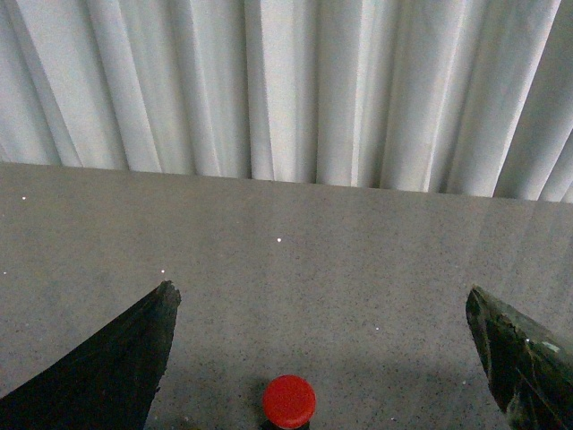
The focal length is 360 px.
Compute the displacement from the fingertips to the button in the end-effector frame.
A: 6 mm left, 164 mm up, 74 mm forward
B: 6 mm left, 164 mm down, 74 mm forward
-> B: 6 mm left, 164 mm down, 74 mm forward
